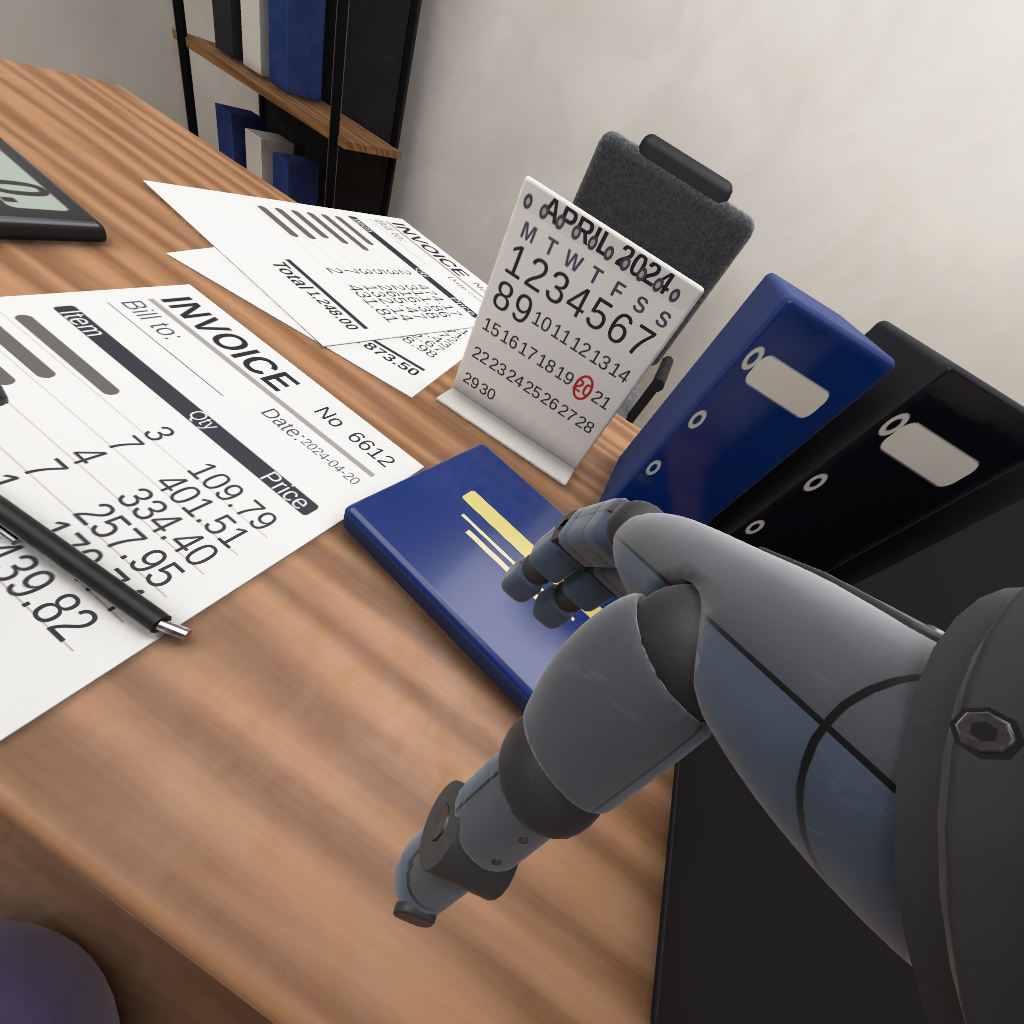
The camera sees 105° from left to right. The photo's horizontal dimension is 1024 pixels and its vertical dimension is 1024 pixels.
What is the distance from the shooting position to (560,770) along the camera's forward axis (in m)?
0.071

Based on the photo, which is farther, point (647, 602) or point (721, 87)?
point (721, 87)

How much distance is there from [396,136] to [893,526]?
7.572 ft

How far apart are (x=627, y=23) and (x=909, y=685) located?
2235 mm

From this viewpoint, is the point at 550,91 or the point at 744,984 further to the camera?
the point at 550,91

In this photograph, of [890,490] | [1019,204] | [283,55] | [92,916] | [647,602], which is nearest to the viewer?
[647,602]

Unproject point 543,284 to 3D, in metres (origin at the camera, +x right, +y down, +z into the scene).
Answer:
(0.043, -0.310, 0.537)

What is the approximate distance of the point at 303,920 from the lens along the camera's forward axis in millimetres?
248

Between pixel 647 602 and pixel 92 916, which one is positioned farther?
pixel 92 916

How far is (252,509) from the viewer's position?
1.325ft

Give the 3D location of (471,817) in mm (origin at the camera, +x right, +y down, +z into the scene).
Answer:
(-9, 65, 83)

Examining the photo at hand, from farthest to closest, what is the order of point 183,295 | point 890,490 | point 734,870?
point 183,295, point 890,490, point 734,870

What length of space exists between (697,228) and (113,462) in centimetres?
163.0

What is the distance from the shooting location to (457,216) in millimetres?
1954

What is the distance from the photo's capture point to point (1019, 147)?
3.969 ft

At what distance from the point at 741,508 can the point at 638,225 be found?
1303 millimetres

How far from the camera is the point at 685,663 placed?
2.47 inches

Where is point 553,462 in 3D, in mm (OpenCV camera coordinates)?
(70, -84, 668)

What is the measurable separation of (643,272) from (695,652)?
1.785ft

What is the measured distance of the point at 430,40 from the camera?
1631 mm

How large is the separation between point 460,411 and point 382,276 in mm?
453

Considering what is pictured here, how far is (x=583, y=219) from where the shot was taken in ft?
1.573

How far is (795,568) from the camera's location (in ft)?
0.214
